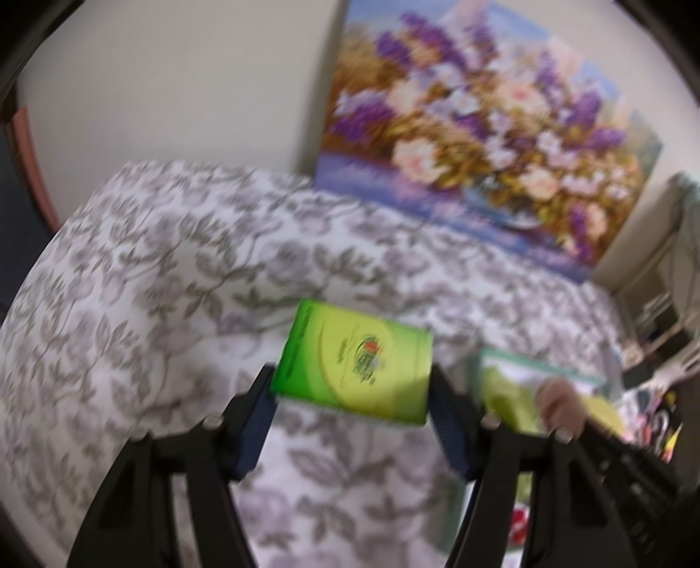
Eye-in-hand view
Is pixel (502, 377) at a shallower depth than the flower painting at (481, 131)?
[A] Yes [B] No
A

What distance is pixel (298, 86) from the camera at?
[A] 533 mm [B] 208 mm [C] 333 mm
C

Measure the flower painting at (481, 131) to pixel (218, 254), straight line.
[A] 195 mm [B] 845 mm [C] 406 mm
C

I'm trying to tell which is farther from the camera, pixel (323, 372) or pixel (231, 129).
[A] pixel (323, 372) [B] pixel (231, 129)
B

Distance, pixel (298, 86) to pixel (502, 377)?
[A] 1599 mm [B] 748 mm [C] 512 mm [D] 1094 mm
C

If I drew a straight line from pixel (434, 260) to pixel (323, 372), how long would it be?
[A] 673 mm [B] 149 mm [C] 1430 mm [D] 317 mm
D

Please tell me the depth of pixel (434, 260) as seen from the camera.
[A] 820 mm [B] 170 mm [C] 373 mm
C

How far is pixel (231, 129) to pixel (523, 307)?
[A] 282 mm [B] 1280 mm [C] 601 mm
C

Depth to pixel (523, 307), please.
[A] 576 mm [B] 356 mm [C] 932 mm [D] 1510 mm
B

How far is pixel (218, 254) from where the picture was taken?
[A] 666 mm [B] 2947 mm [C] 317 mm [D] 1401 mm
C

